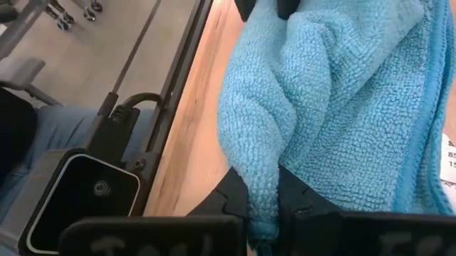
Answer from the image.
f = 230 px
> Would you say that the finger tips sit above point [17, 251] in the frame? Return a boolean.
True.
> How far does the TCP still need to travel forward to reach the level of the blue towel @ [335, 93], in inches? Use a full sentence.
Counting only the direction the gripper points, the blue towel @ [335, 93] is ahead of the jaw tips by 0.6 inches.
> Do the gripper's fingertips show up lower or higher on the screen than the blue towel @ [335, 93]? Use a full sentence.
The gripper's fingertips are lower in the picture.
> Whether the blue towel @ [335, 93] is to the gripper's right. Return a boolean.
True
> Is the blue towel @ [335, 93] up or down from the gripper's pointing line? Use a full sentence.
In gripper coordinates, the vertical direction toward the blue towel @ [335, 93] is up.
